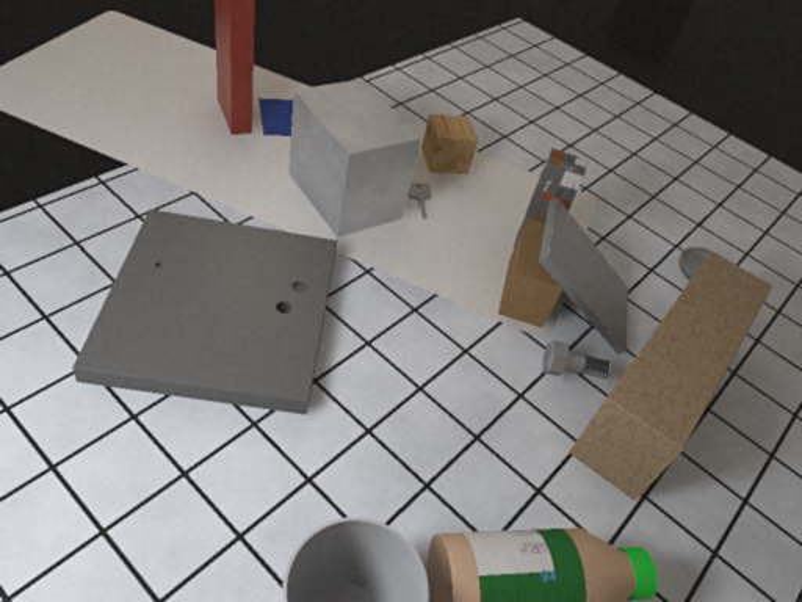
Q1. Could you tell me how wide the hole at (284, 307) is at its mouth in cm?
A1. 1.2

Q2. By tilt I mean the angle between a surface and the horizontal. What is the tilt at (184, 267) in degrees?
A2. 0

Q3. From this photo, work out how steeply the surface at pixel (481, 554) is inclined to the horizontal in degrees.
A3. 13

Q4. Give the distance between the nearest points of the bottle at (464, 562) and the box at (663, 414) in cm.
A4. 5.3

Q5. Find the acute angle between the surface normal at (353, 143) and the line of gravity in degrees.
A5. 1

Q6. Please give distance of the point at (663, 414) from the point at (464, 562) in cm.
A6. 16.9

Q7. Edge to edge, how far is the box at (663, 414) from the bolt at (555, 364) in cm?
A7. 0.8

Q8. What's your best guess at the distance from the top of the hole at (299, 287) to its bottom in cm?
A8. 0.4

